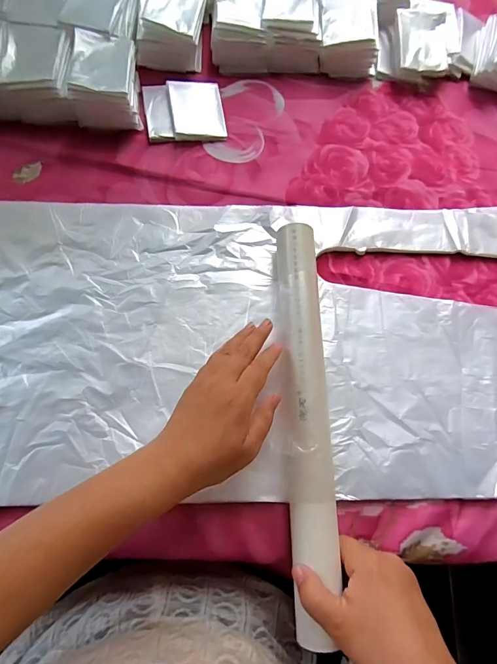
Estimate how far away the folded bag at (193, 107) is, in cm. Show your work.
Edges: (170, 111), (223, 111)
True size ≈ 6.5 cm
Size in the image = 223 - 170 = 53 px
Focal length ≈ 370 px
Depth = focal length × true size / size in the image = 370 × 6.5 / 53 = 45.4 cm
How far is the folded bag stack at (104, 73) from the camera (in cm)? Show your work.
Edges: (103, 36), (103, 129)
True size ≈ 11.0 cm
Size in the image = 129 - 36 = 93 px
Depth = focal length × true size / size in the image = 370 × 11.0 / 93 = 43.8 cm
